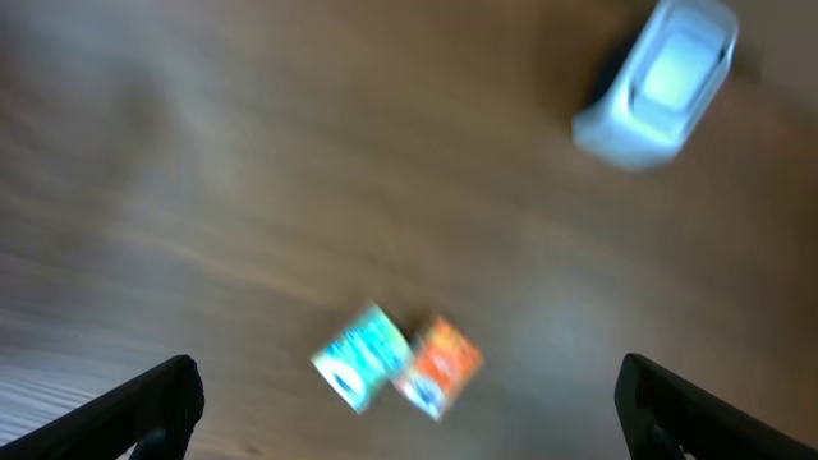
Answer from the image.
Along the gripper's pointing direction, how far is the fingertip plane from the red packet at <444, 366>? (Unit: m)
Still 0.211 m.
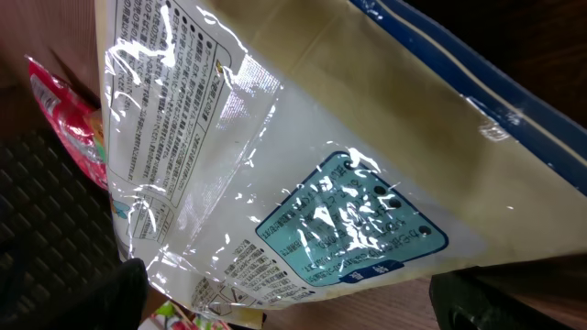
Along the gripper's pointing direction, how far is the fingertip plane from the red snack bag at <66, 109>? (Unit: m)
Still 0.188 m.
